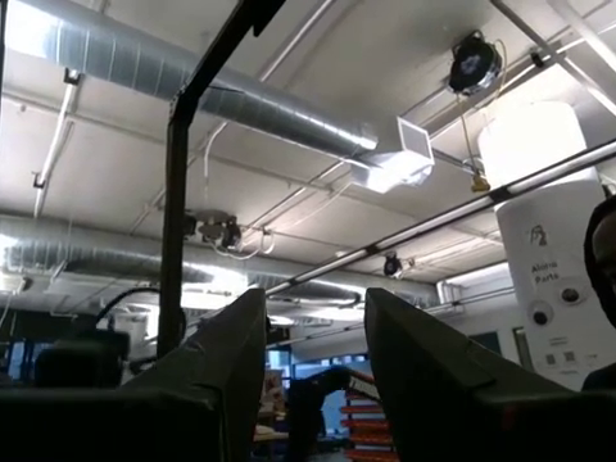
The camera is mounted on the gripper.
Question: What's nearer the camera in this picture, the spot at pixel (28, 66) or the spot at pixel (35, 196)? Return JSON.
Answer: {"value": "spot at pixel (28, 66)"}

Question: Which one's further back, the spot at pixel (479, 330) or the spot at pixel (36, 111)? Return JSON.
Answer: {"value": "spot at pixel (479, 330)"}

Question: What's the straight distance from the spot at pixel (28, 66) over to the spot at pixel (320, 184) (metres)? Return JSON.
Answer: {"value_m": 1.99}

Question: Is the spot at pixel (320, 184) nearer than 4 meters to the camera or not? Return JSON.
Answer: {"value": true}

Question: Of the two, the spot at pixel (484, 28) and the spot at pixel (300, 297), which is closest to the camera? Return JSON.
Answer: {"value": "spot at pixel (484, 28)"}

